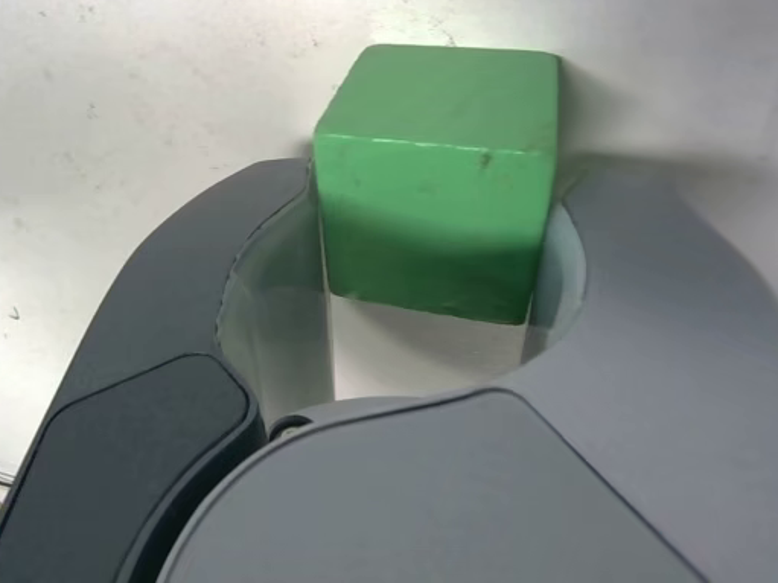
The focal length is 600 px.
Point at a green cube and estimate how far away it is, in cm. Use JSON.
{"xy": [440, 180], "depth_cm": 9.7}
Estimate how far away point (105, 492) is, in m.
0.062
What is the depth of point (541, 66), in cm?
11.3
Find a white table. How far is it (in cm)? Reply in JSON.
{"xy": [61, 50], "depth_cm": 15.9}
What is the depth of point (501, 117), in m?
0.098
